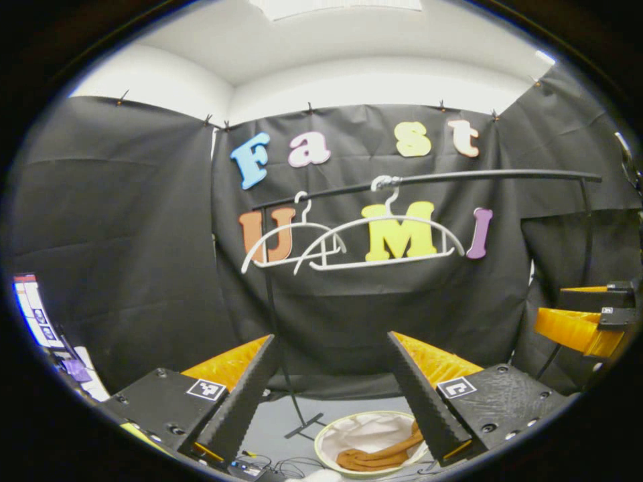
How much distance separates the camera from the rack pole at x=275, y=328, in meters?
I'd say 0.693 meters.
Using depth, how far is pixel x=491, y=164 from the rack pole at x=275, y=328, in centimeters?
Around 125.8 centimeters, point to point.
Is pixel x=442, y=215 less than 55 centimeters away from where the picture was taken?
No.
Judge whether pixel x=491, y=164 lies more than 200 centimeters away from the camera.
No.
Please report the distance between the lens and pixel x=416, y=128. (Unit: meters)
It's 0.841 meters away.
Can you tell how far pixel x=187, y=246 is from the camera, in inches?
Roughly 34.3 inches.
